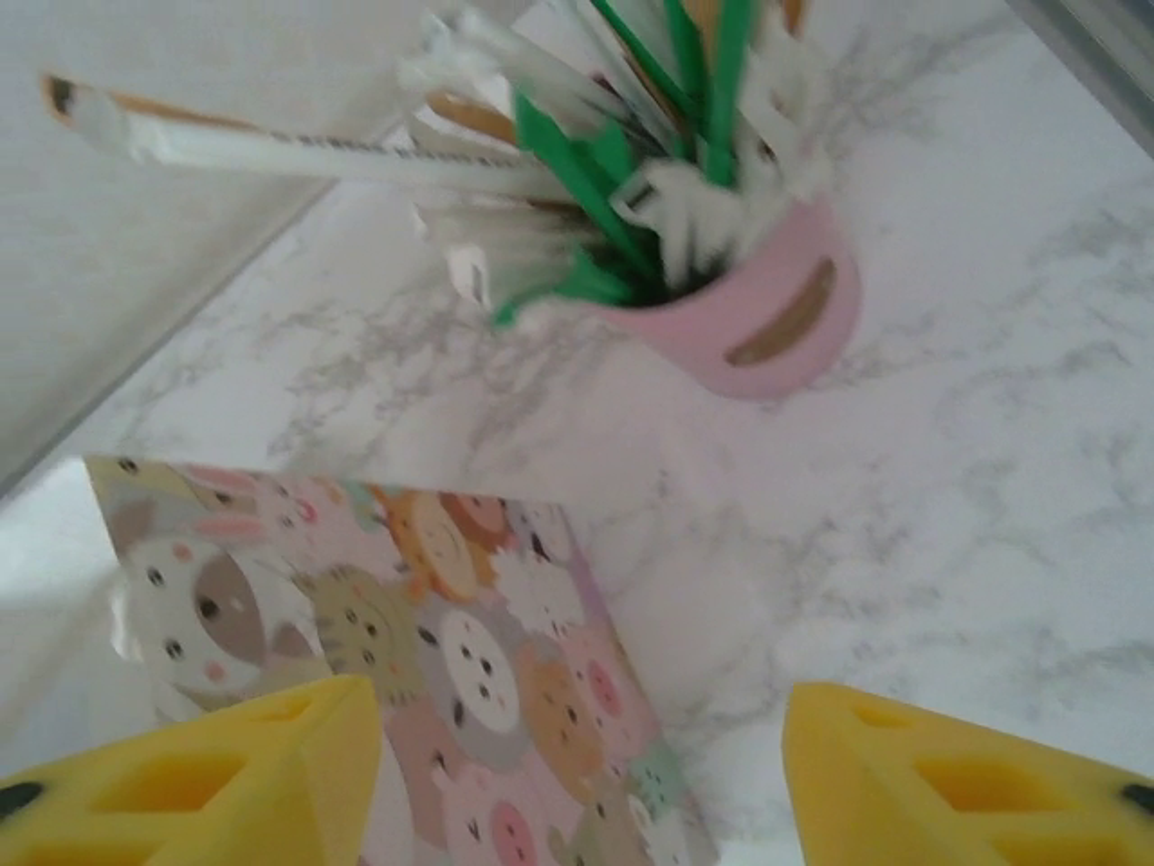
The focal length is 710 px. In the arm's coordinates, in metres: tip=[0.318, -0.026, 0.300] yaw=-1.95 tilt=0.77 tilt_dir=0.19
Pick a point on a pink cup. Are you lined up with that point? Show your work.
Pink cup: pixel (758, 316)
Spot straight below the gripper: (859, 620)
Offset right in the image: about -0.014 m
Offset up in the image: about 0.117 m
Image right, in the arm's axes = (cos(yaw), sin(yaw)) = (cos(-1.95), sin(-1.95)) = (-0.370, -0.929)
Image up, in the arm's axes = (-sin(yaw), cos(yaw)) = (0.929, -0.370)
Move = offset right * image right + offset up * image up = -0.014 * (-0.370, -0.929) + 0.117 * (0.929, -0.370) = (0.114, -0.030) m
Goal = tip + move = (0.318, -0.026) + (0.114, -0.030) = (0.432, -0.056) m
Length of the move = sqrt(0.114^2 + (-0.030)^2) = 0.118 m
Lined up (within 0.02 m)? 0.118 >= 0.02, so no
